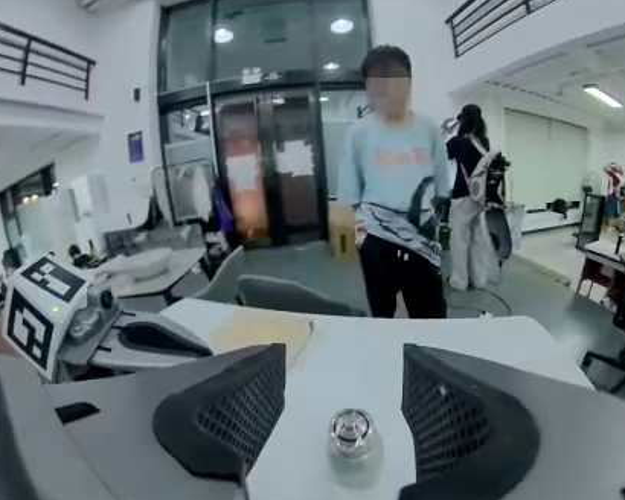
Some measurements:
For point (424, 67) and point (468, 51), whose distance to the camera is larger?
Point (424, 67).

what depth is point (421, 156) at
0.79 metres.

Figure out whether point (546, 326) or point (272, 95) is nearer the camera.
Point (546, 326).

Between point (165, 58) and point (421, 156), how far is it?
4.84 metres.

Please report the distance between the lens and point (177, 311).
0.73 metres.

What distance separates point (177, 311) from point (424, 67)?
4.29 metres.

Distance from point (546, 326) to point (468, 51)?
3.67 metres.

